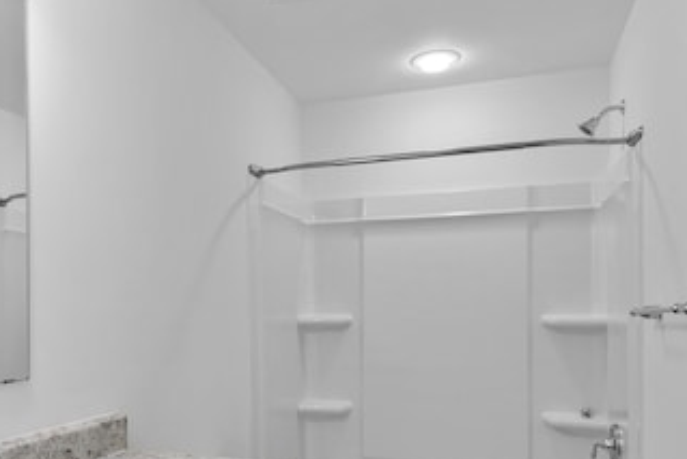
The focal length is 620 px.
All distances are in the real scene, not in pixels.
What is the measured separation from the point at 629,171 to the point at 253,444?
5.96ft

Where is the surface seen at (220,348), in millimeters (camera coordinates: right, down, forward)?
(-488, 467, 2370)

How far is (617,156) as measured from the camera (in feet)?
9.35

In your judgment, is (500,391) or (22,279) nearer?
(22,279)

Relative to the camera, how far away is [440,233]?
326 centimetres

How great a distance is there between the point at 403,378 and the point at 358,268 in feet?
2.04

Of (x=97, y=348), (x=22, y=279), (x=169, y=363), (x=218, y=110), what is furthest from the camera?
(x=218, y=110)

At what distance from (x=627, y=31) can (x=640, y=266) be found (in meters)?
0.97

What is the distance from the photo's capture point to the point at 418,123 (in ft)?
11.3

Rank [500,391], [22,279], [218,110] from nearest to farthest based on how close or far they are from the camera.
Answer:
1. [22,279]
2. [218,110]
3. [500,391]

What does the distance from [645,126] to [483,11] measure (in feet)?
2.44

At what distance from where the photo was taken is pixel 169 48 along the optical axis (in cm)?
214

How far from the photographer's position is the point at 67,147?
1559 millimetres

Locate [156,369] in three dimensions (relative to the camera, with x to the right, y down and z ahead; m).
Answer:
(-0.59, 0.44, 1.87)

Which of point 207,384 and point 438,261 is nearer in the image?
point 207,384

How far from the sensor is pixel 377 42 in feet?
9.25

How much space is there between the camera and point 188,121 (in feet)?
7.37

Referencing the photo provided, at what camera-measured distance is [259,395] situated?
2.66 metres

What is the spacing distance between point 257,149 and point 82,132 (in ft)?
4.35

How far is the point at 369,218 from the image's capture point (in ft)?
11.0

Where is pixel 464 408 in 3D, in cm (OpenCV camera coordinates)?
(59, 90, 312)

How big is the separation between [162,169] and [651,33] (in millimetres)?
1629

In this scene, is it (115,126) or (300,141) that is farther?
(300,141)
